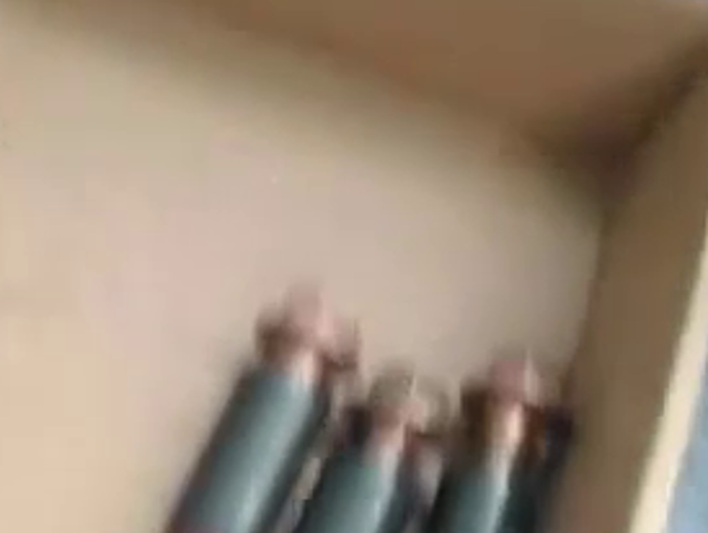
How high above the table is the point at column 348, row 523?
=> 17 mm
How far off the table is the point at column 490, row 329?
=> 0 mm
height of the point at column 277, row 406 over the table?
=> 16 mm
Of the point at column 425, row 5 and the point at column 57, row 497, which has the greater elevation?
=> the point at column 425, row 5
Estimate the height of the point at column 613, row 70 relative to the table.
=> 26 mm
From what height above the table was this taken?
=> 204 mm
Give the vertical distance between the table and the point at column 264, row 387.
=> 16 mm
